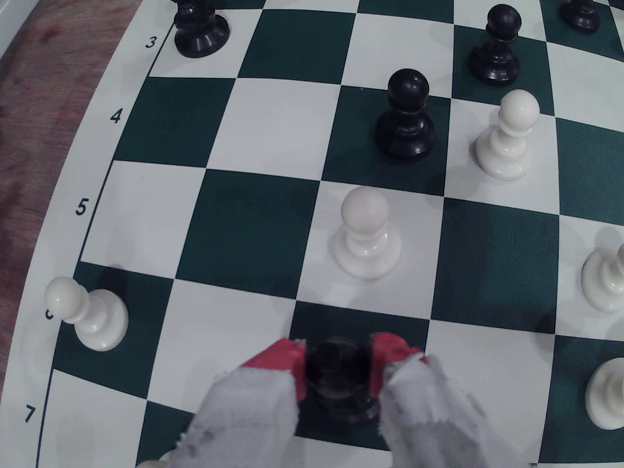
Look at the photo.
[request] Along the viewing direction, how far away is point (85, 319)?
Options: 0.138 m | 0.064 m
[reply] 0.138 m
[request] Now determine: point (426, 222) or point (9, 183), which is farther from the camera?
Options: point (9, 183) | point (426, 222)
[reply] point (9, 183)
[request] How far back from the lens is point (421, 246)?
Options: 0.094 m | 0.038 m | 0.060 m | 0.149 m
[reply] 0.149 m
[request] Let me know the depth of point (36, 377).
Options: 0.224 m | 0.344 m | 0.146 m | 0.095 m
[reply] 0.146 m
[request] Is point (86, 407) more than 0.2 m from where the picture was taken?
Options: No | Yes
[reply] No
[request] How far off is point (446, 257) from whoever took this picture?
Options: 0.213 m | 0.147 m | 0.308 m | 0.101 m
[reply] 0.147 m
